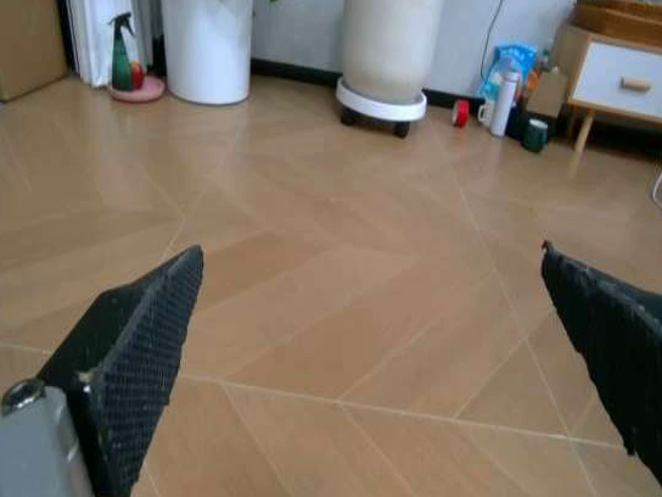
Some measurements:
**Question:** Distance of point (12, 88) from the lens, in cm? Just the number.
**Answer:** 141.5

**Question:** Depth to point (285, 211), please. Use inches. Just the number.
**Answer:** 44.2

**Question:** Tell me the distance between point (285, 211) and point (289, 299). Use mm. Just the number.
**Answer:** 309

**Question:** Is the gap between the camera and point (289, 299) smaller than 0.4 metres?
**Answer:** No.

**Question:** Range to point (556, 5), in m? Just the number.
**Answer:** 1.933

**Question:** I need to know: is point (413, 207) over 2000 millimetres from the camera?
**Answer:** No.

